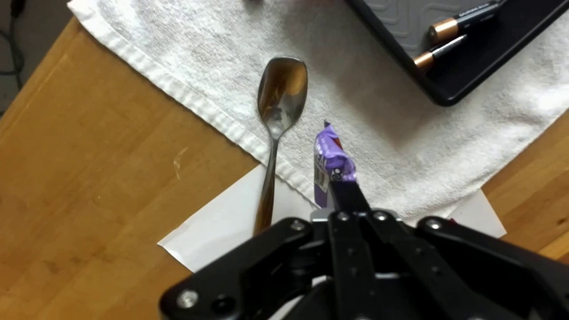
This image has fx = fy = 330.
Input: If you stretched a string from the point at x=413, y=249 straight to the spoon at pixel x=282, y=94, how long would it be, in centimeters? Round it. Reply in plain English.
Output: 18 cm or so.
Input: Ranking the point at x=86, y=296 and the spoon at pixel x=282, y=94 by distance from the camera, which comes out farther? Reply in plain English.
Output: I'd go with the point at x=86, y=296.
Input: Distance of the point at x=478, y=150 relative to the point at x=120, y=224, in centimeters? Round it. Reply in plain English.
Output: The distance is about 34 cm.
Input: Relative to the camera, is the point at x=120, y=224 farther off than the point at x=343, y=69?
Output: Yes
